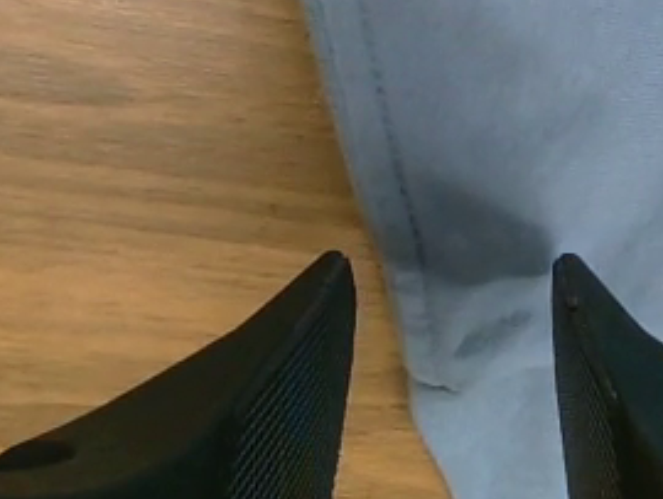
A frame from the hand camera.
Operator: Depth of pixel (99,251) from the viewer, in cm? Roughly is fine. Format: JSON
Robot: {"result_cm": 17}
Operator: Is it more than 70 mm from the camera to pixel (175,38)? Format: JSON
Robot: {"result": true}
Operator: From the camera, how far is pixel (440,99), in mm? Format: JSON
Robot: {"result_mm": 147}
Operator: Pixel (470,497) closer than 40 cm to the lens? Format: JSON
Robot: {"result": true}
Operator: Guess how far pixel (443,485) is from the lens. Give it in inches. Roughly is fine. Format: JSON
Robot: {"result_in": 8}
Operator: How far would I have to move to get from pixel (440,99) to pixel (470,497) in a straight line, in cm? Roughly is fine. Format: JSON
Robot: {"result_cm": 9}
